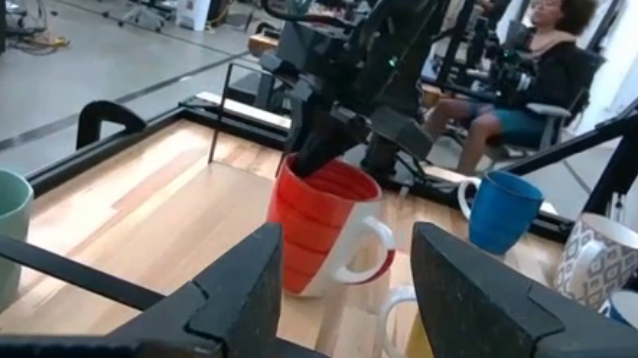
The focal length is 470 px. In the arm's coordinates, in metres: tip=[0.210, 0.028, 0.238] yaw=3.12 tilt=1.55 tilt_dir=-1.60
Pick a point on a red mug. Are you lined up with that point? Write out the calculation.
Red mug: pixel (322, 224)
Going straight down, the gripper lands: below the picture
Gap right in the picture: about 0.029 m
Gap up in the picture: about 0.231 m
Picture right, in the arm's axes = (cos(yaw), sin(yaw)) = (cos(3.12), sin(3.12)) = (-1.000, 0.022)
Picture up, in the arm's axes = (-sin(yaw), cos(yaw)) = (-0.022, -1.000)
Move = gap right * picture right + gap up * picture up = 0.029 * (-1.000, 0.022) + 0.231 * (-0.022, -1.000) = (-0.034, -0.230) m
Target = tip + move = (0.210, 0.028) + (-0.034, -0.230) = (0.176, -0.202) m
Length of the move = sqrt((-0.034)^2 + (-0.230)^2) = 0.232 m
Lined up (within 0.02 m)? 0.232 >= 0.02, so no
